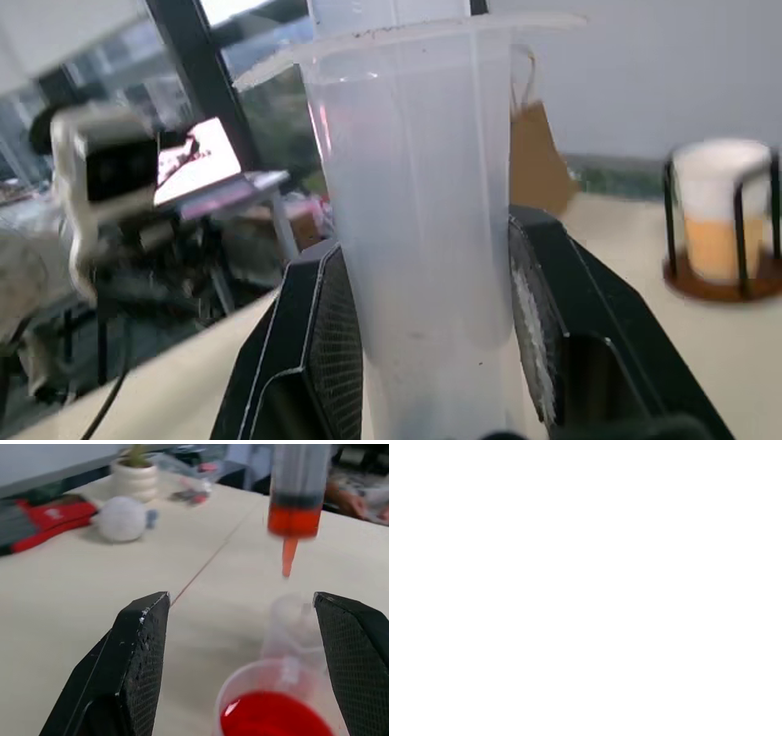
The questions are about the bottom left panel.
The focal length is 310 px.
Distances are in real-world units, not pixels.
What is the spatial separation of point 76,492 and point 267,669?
0.622 m

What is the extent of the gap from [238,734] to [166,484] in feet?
2.084

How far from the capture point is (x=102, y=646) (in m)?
0.071

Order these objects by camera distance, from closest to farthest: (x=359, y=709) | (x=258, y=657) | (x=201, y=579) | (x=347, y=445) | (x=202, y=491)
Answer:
(x=359, y=709) → (x=347, y=445) → (x=258, y=657) → (x=201, y=579) → (x=202, y=491)

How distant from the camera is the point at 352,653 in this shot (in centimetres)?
7.5

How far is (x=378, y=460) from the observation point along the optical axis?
205 millimetres

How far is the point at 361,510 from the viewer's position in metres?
1.068

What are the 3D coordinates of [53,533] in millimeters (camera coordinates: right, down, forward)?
(-235, -94, 524)

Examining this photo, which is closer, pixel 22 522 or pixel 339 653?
pixel 339 653

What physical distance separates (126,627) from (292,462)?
160 mm

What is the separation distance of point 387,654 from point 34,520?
58.5cm

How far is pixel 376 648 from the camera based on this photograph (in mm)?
64

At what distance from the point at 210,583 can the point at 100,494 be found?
380 millimetres

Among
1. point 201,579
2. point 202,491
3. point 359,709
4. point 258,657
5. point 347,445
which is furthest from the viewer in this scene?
point 202,491

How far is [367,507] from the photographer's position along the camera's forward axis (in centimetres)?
113.8

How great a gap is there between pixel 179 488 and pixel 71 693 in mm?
734

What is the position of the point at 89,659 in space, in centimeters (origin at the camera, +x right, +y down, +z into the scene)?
(-2.2, 1.5, 6.8)

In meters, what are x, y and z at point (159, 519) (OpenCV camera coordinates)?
(-0.070, -0.144, 0.624)

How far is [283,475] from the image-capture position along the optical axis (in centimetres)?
19.1

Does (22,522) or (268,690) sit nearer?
(268,690)

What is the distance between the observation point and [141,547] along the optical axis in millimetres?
528

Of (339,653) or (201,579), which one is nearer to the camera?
(339,653)

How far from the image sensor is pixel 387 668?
60mm
